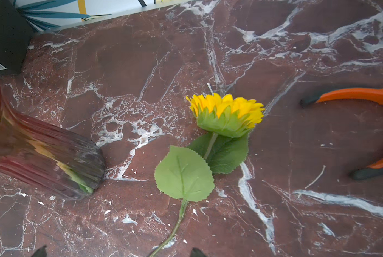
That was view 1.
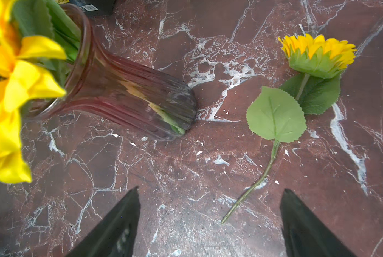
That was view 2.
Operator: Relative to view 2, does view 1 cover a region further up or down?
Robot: up
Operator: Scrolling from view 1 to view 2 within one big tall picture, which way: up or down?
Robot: down
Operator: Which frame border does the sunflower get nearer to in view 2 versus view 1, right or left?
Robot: right
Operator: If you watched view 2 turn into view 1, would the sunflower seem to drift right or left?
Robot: left
